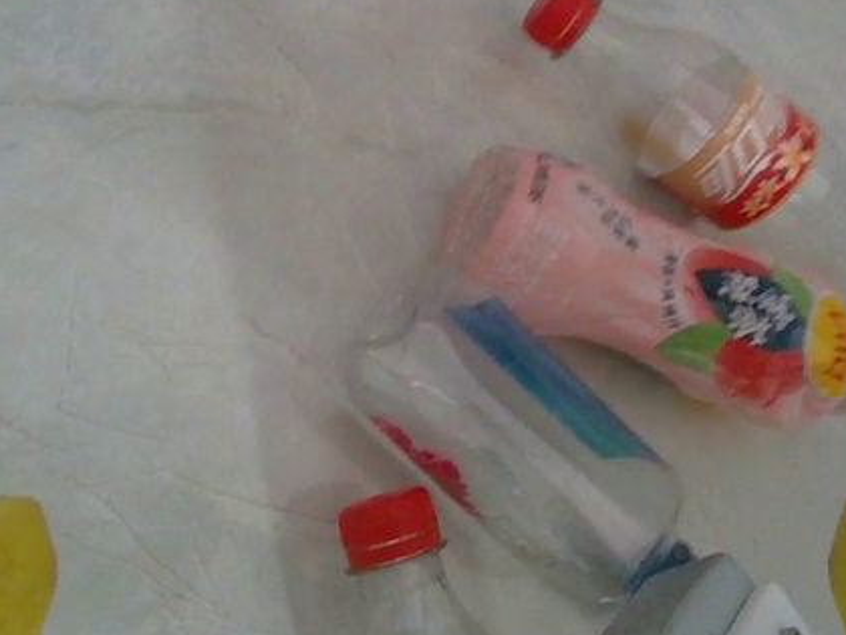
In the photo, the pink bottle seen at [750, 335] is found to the right of the gripper.
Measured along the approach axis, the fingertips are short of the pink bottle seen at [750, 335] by 17 centimetres.
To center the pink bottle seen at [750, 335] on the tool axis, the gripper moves 11 centimetres right and 8 centimetres down.
